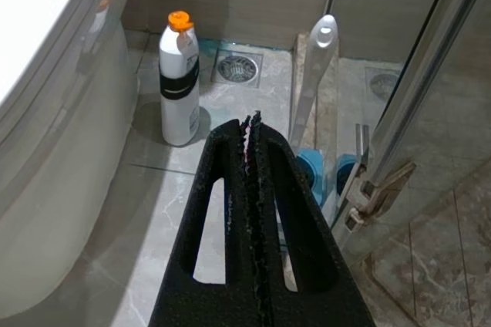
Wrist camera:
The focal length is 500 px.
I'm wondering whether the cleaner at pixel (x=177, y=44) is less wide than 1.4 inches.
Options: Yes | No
No

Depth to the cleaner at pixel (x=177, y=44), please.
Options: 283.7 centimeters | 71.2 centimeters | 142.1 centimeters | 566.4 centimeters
71.2 centimeters

